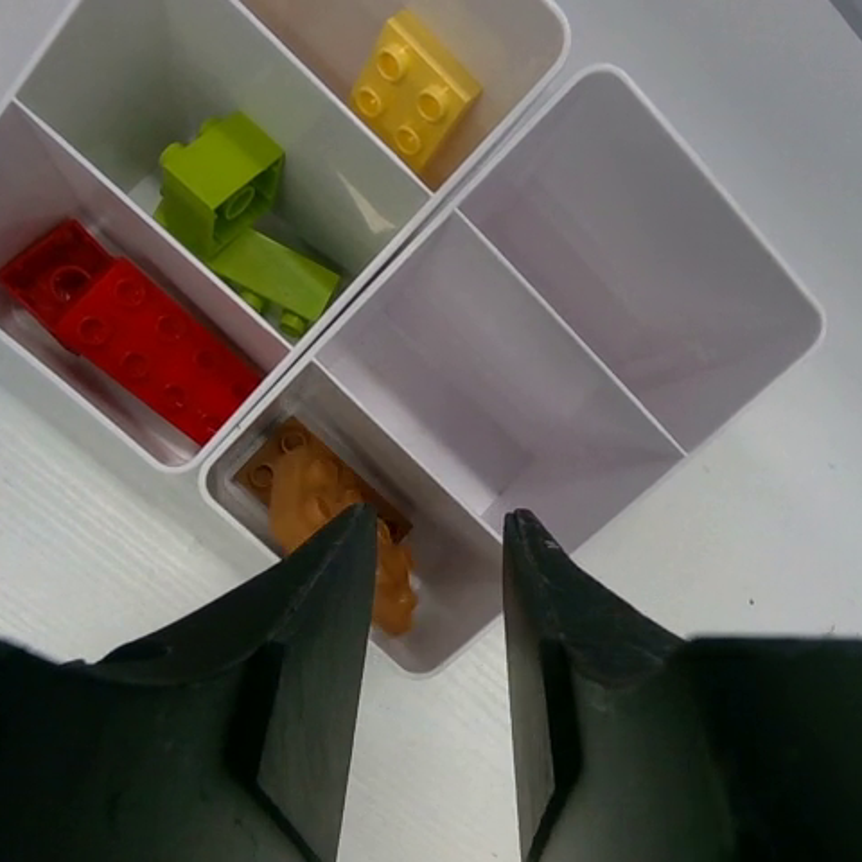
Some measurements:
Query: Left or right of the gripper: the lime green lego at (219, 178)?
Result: left
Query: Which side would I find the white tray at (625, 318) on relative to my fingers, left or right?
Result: right
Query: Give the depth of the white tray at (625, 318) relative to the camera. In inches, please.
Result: 9.8
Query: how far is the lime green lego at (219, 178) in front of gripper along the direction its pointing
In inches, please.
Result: 4.3
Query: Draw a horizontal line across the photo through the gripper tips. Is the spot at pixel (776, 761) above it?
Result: no
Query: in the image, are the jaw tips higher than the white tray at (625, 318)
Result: no
